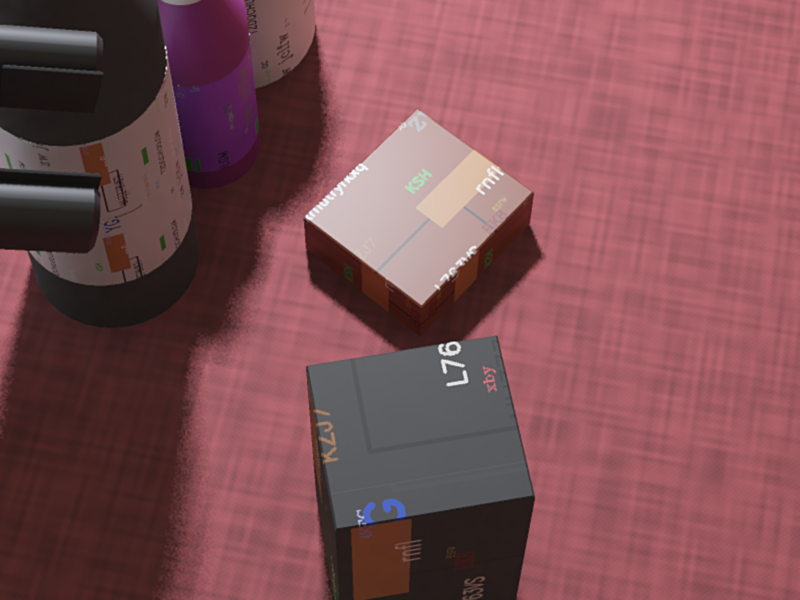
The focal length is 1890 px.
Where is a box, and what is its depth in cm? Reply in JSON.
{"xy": [418, 221], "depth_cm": 84.4}
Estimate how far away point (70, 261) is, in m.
0.799
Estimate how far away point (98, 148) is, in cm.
72.4
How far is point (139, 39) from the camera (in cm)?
69.4
